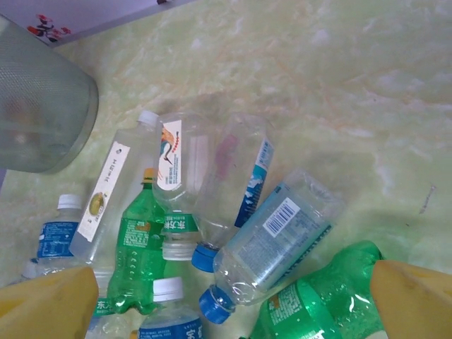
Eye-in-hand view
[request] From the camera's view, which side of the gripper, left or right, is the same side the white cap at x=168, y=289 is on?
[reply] left
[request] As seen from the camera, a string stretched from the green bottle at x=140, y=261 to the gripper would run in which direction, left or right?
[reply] right
